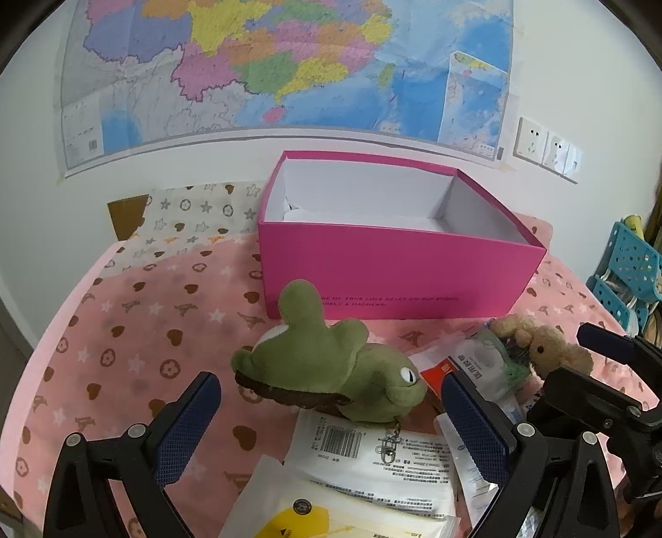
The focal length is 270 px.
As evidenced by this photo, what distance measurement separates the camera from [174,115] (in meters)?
0.343

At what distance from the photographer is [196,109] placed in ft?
1.133

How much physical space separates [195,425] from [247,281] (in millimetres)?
232

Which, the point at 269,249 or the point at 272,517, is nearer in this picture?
the point at 272,517

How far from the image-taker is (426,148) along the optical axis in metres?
0.414

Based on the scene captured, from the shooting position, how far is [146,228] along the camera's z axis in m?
0.375

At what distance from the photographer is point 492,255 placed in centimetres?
22.0

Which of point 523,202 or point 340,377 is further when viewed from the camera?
point 523,202

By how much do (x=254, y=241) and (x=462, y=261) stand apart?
0.276 metres

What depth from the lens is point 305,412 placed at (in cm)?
17.5

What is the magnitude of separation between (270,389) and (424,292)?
0.556 ft

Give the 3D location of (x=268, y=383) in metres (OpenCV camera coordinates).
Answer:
(-0.036, 0.065, 0.140)

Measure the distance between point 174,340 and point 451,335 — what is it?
28.0 centimetres

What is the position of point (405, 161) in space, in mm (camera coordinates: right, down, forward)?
(119, -175, 396)

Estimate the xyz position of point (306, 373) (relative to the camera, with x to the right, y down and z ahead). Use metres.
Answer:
(-0.014, 0.060, 0.145)

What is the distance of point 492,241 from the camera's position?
0.210m

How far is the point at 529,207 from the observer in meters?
0.474

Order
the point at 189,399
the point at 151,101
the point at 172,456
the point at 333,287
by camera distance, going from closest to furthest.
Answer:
the point at 172,456
the point at 189,399
the point at 333,287
the point at 151,101

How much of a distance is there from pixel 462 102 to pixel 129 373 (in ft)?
1.941

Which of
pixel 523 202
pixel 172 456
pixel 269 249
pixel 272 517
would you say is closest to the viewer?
pixel 172 456

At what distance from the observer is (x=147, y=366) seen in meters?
0.189

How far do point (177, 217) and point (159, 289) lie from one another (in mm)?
178

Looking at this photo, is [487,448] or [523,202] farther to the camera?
[523,202]
